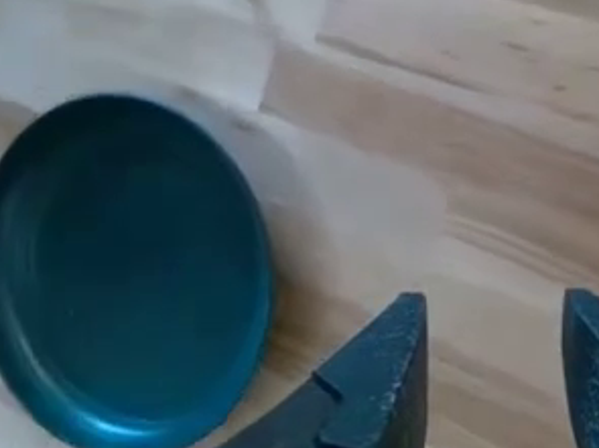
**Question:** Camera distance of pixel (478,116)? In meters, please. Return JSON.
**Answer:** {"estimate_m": 0.310}

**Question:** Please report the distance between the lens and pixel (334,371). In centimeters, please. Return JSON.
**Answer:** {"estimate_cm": 7.6}

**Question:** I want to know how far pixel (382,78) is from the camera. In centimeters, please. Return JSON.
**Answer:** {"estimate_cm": 33.3}

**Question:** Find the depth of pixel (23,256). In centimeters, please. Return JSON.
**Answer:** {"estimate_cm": 43.3}

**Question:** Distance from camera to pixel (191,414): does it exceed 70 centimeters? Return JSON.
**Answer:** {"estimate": false}

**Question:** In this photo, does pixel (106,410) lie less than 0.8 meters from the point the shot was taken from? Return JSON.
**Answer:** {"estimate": true}

